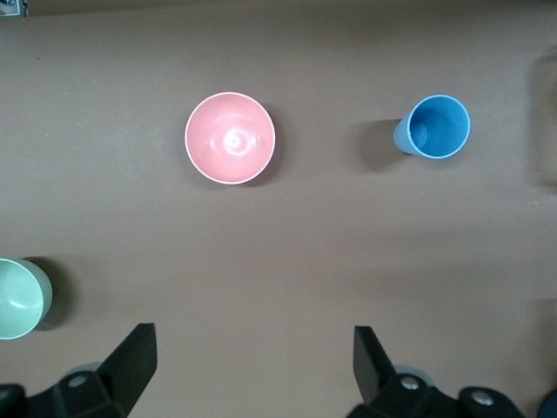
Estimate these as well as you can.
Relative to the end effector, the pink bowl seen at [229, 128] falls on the left.
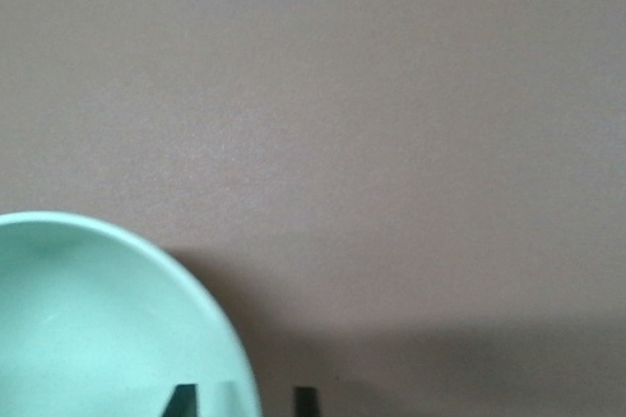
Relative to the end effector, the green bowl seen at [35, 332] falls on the left.
